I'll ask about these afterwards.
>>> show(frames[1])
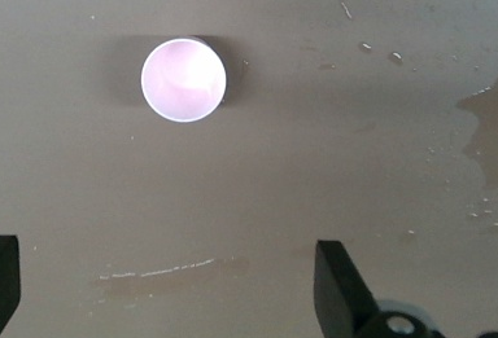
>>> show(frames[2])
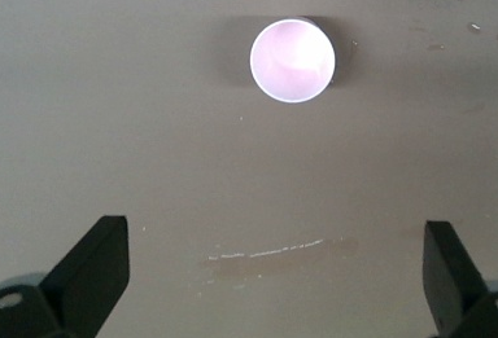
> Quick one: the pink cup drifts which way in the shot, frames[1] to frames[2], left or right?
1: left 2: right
2: right
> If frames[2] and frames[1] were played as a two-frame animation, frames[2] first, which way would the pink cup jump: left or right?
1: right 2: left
2: left
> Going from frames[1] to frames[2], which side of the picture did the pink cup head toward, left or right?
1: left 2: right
2: right
